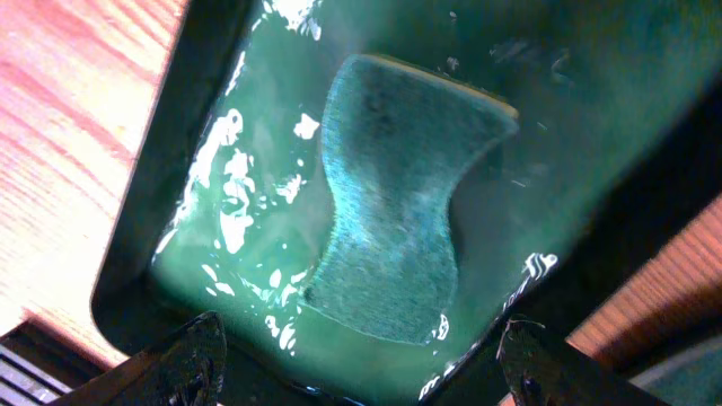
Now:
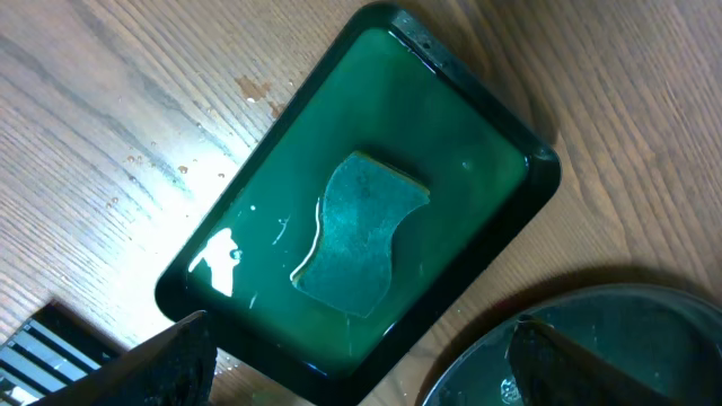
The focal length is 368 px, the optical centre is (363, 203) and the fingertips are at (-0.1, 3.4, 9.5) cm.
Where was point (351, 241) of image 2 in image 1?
[375, 221]
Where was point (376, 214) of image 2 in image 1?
[411, 167]
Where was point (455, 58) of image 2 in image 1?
out of view
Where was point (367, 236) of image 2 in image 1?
[401, 208]
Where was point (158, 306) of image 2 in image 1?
[103, 334]
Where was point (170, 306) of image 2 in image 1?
[122, 331]
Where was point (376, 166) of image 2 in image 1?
[397, 72]
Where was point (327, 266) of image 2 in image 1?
[344, 265]
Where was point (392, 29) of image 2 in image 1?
out of view
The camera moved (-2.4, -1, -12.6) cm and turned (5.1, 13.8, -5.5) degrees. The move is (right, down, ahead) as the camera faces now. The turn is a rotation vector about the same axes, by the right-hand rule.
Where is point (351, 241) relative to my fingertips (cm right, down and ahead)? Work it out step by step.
Same point in image 1: (375, 221)
Lens distortion: small
Corrected for the turn = (375, 221) rotated by (-5.1, -13.8, 5.5) degrees = (282, 252)
Disparity in x = 282 - 351 = -69 px
Pixels from centre = 282 - 363 = -81 px
Depth = (focal length · move right - pixels from centre · move ahead) / disparity = (368 · (-2.4) - (-81) · (-12.6)) / (-69) = (-883.2 - 1020.6) / (-69) = -1903.8 / (-69) = 27.6 cm
Right of the camera = (x - centre x) · depth / focal length = (351 - 363) · 27.6 / 368 = -0.9 cm
Down from the camera = (y - centre y) · depth / focal length = (241 - 203) · 27.6 / 368 = 2.9 cm
From the fingertips = (right, down, depth) - fingertips = (-0.9, 2.9, 27.6) - (-0.1, 3.4, 9.5) = (-0.8, -0.5, 18.1) cm
Between the fingers? no
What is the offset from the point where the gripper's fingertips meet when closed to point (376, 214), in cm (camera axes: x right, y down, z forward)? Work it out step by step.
Same point in image 1: (411, 167)
Lens distortion: small
Corrected for the turn = (411, 167) rotated by (-5.1, -13.8, 5.5) degrees = (324, 201)
Disparity in x = 324 - 376 = -52 px
Pixels from centre = 324 - 363 = -39 px
Depth = (focal length · move right - pixels from centre · move ahead) / disparity = (368 · (-2.4) - (-39) · (-12.6)) / (-52) = (-883.2 - 491.4) / (-52) = -1374.6 / (-52) = 26.4 cm
Right of the camera = (x - centre x) · depth / focal length = (376 - 363) · 26.4 / 368 = 0.9 cm
Down from the camera = (y - centre y) · depth / focal length = (214 - 203) · 26.4 / 368 = 0.8 cm
From the fingertips = (right, down, depth) - fingertips = (0.9, 0.8, 26.4) - (-0.1, 3.4, 9.5) = (1.0, -2.6, 16.9) cm
Between the fingers? no
